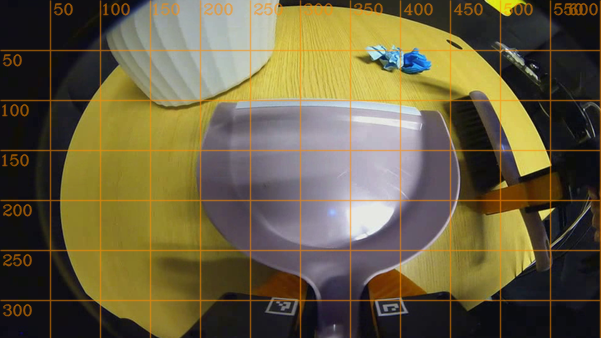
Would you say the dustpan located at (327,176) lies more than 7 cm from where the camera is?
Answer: Yes
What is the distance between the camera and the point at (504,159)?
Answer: Around 13.3 cm
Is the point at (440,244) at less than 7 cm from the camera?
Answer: No
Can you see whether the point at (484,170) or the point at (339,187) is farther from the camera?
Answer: The point at (484,170)
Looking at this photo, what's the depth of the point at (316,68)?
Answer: Around 23.1 cm
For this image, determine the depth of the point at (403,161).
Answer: Around 15.3 cm
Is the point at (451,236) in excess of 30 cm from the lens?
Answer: No
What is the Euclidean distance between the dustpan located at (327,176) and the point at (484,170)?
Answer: Around 21.3 cm
